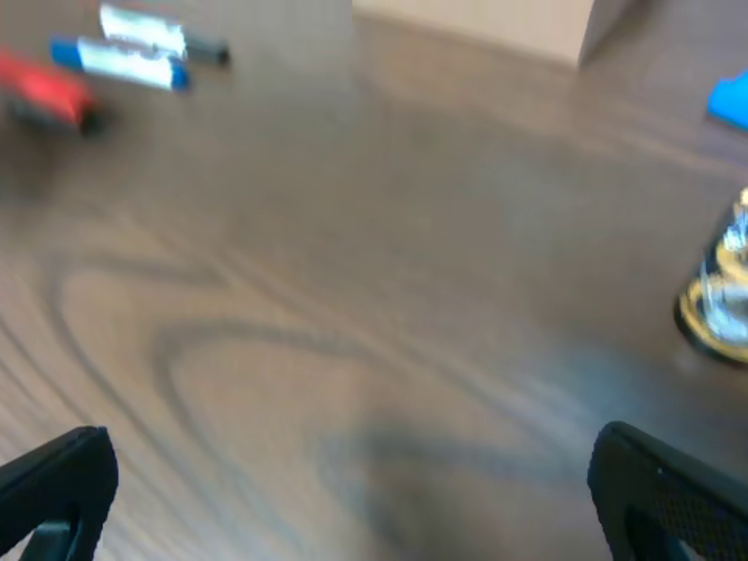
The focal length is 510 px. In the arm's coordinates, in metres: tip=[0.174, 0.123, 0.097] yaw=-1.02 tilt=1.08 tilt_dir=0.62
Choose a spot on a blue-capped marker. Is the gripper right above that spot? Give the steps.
Blue-capped marker: pixel (94, 56)
Going straight down, the gripper lands at: (384, 559)
Error right in the picture ≈ -0.216 m
Error up in the picture ≈ 0.346 m
Picture right, in the arm's axes = (cos(yaw), sin(yaw)) = (cos(-1.02), sin(-1.02)) = (0.523, -0.852)
Picture up, in the arm's axes = (-sin(yaw), cos(yaw)) = (0.852, 0.523)
Move = error right * picture right + error up * picture up = -0.216 * (0.523, -0.852) + 0.346 * (0.852, 0.523) = (0.182, 0.365) m
New position = tip + move = (0.174, 0.123) + (0.182, 0.365) = (0.356, 0.488) m
Distance to move = sqrt(0.182^2 + 0.365^2) = 0.408 m
Lined up (within 0.02 m)? 0.408 >= 0.02, so no
